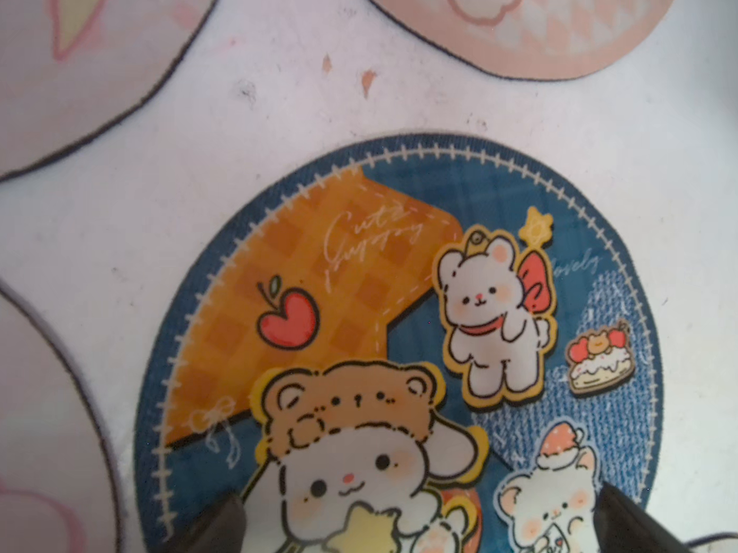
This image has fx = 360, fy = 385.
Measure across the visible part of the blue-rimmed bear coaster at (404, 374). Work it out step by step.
Actual size: about 18.0 cm
Edge pixels: (144, 380), (661, 384)
Size in the image = sqrt((661 - 144)^2 + (384 - 380)^2) = 517 px
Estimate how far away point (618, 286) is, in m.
0.139
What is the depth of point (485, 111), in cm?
12.1
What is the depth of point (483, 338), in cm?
12.1
